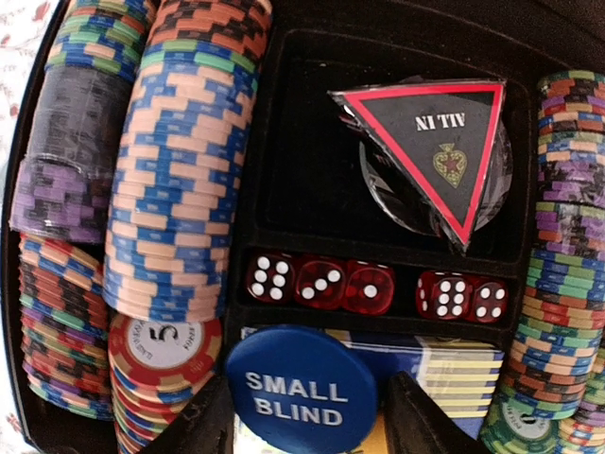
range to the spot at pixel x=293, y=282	9.9 centimetres
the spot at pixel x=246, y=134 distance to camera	9.2 centimetres
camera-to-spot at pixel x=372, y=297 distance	9.8 centimetres
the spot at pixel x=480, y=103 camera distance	9.5 centimetres
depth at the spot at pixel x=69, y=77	7.5 centimetres
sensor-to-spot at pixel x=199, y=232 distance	8.1 centimetres
